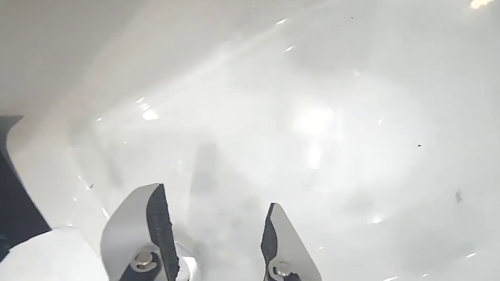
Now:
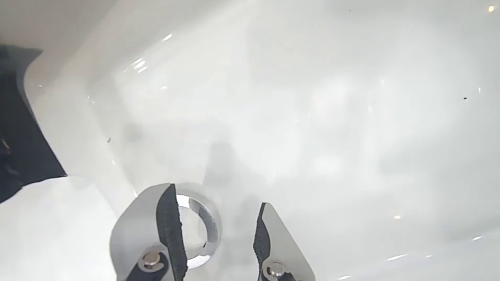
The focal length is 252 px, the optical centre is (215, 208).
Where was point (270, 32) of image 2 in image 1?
[242, 87]
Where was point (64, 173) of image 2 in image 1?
[49, 228]
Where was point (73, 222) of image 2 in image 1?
[59, 261]
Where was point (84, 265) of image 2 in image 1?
out of view
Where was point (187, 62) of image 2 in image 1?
[165, 114]
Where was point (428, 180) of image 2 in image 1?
[390, 217]
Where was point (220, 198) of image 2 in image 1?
[201, 237]
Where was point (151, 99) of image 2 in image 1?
[131, 147]
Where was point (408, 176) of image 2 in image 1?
[373, 214]
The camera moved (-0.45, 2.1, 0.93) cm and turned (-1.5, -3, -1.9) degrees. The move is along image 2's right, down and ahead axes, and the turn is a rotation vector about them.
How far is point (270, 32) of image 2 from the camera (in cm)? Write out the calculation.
In image 1: (242, 87)
Lens distortion: too large to triangulate
Depth ≈ 12.7 cm
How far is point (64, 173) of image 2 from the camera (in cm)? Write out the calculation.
In image 1: (49, 228)
Lens distortion: small
Without the rotation = (49, 228) rotated by (1.5, 3, 1.9) degrees = (67, 216)
Disparity in y = 216 - 173 = 43 px
Pixels from centre = 216 - 208 = 8 px
Depth = (focal length × move down - pixels from centre × move ahead) / disparity = (252 × 2.1 - 8 × 0.93) / 43 = (529.2 - 7.44) / 43 = 521.76 / 43 = 12.1 cm
